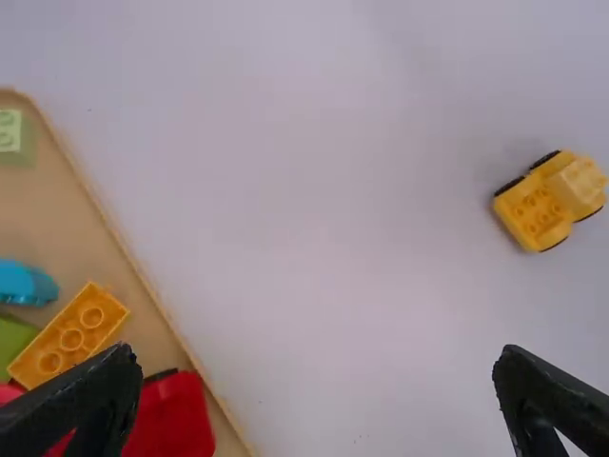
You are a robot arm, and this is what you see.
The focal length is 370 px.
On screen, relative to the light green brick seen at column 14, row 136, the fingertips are lower.
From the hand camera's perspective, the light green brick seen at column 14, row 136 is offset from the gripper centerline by 2.1 centimeters up.
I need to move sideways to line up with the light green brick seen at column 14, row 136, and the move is 20.4 centimeters to the left.
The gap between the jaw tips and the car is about 28.2 centimeters.
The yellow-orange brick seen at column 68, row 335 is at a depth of 22.3 centimeters.
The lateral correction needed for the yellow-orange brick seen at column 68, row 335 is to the left.
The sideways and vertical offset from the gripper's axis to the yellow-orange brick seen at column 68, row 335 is 14.8 centimeters to the left and 8.2 centimeters down.
